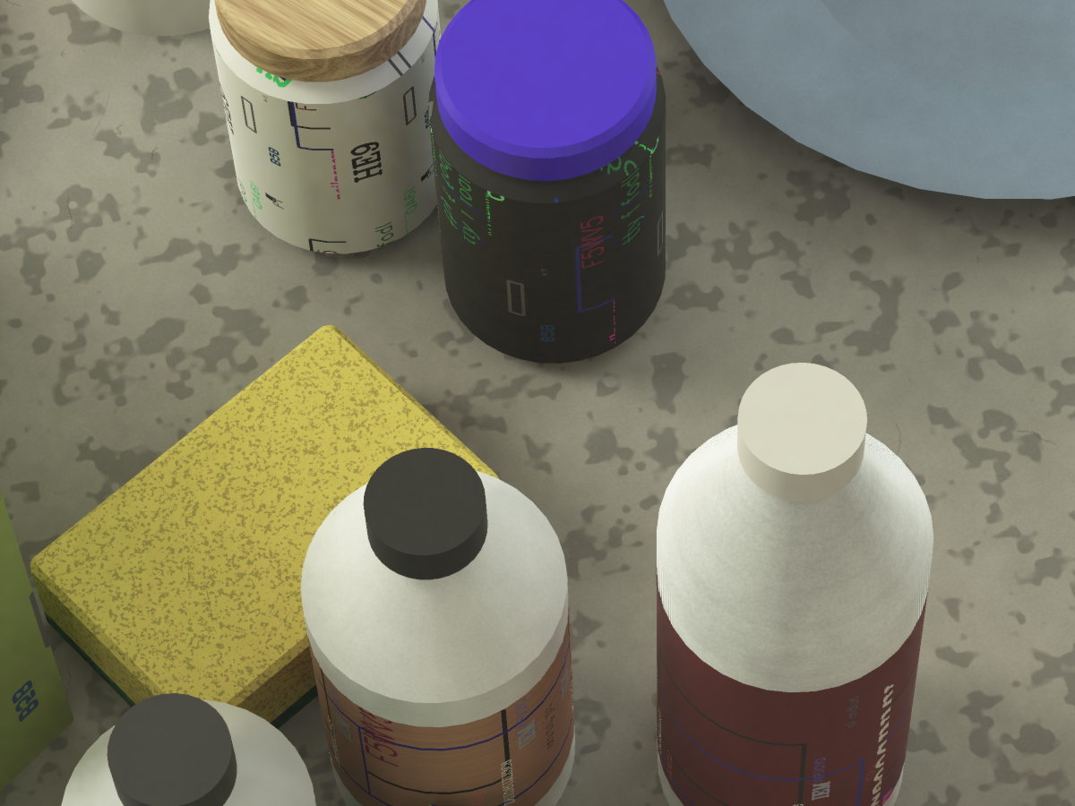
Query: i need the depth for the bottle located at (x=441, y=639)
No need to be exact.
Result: Roughly 0.93m.
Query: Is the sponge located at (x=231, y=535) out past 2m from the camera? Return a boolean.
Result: False
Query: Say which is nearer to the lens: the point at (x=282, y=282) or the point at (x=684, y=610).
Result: The point at (x=684, y=610).
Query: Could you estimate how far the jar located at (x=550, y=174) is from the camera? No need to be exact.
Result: Roughly 1.01m.
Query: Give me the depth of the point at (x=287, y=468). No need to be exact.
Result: Roughly 1.05m.
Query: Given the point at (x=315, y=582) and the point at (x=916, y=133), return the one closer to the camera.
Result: The point at (x=315, y=582).
